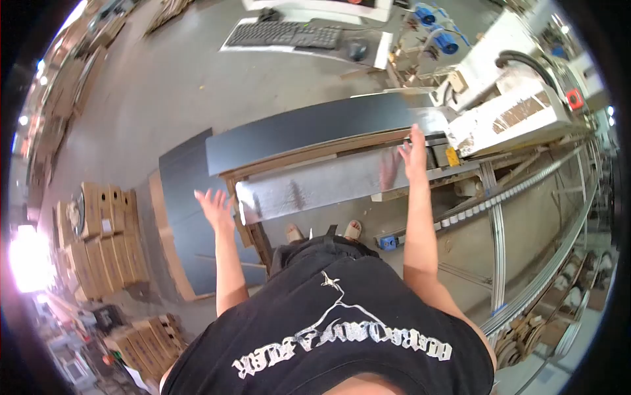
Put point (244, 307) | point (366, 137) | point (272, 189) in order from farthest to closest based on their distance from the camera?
point (272, 189) → point (366, 137) → point (244, 307)

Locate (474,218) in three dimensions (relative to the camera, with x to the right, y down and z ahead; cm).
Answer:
(134.8, 15.3, 133.7)

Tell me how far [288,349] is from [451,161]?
664 millimetres

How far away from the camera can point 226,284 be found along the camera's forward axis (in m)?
0.40

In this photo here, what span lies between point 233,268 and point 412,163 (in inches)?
19.77

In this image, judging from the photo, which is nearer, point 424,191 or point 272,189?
point 424,191

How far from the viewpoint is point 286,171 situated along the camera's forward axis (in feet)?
1.97

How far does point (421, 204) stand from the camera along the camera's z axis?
43.2 centimetres

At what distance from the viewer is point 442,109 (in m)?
0.57

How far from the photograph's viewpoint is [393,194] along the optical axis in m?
0.92

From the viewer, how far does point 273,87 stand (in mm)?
1592

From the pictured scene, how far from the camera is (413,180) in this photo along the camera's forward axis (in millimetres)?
453

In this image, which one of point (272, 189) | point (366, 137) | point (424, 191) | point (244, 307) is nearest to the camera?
point (244, 307)

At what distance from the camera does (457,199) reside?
1551mm

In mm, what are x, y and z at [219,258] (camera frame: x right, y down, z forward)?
(-235, 140, 432)

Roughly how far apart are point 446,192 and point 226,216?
5.690ft

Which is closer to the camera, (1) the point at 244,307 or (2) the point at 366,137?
(1) the point at 244,307

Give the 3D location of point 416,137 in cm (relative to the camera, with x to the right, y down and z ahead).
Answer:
(25.2, -15.9, 44.8)

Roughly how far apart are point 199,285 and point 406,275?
138.5 cm

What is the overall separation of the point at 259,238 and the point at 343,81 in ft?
4.79

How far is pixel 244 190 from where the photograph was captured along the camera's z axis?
613mm

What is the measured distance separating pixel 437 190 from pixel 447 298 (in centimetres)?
154.2

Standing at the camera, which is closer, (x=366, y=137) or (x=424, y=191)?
(x=424, y=191)
